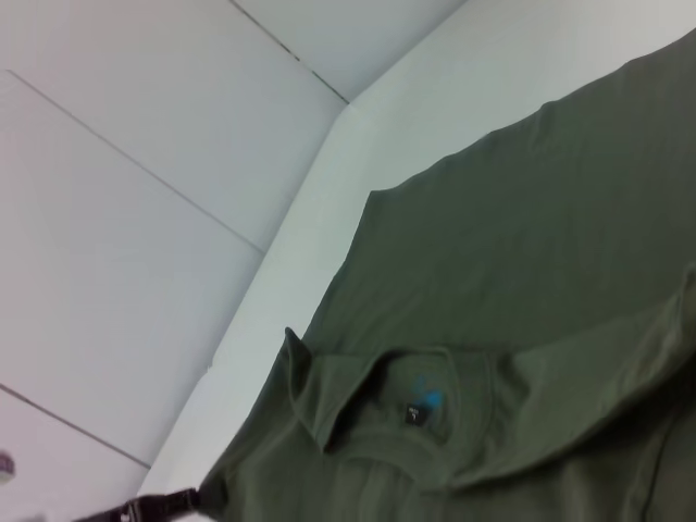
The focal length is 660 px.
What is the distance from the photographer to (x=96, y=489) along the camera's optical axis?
878 mm

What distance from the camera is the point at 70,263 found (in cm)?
93.9

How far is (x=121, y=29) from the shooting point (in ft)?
3.58

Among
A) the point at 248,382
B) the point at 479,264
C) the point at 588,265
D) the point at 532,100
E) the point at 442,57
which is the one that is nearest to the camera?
the point at 588,265

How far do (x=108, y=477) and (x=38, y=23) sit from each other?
0.68m

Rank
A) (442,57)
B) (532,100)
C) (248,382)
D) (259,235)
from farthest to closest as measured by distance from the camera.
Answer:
(259,235)
(442,57)
(248,382)
(532,100)

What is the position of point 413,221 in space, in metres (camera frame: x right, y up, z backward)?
(0.061, 0.042, -0.673)

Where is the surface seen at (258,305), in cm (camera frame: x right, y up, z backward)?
(-13.9, -6.2, -95.1)

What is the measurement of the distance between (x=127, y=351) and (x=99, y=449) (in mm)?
137

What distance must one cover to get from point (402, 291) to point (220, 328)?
51.6 cm

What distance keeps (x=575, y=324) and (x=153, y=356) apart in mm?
730

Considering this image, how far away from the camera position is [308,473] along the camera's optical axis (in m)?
0.53

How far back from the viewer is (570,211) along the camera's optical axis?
1.497 ft

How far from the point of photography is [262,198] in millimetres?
1154

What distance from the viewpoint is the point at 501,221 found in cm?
52.5

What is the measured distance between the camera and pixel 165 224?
3.407 feet

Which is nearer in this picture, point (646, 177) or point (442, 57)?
point (646, 177)

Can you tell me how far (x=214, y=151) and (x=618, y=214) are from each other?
836mm

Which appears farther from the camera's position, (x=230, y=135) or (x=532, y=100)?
(x=230, y=135)

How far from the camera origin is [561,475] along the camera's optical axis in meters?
0.32

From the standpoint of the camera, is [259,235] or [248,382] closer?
[248,382]

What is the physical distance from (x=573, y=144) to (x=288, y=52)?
88.1cm

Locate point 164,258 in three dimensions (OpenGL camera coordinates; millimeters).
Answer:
(-293, 6, -1021)
